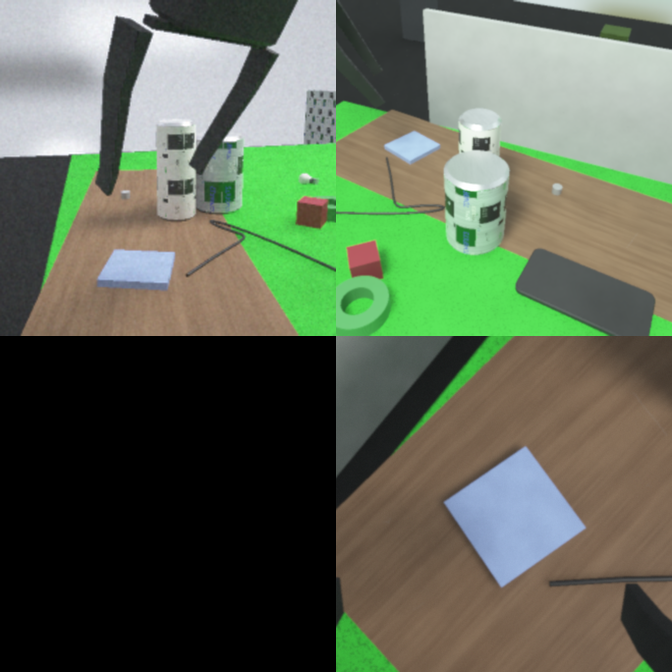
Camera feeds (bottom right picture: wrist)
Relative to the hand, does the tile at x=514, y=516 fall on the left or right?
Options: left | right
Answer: right
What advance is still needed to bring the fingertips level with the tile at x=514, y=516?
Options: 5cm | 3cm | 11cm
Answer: 11cm
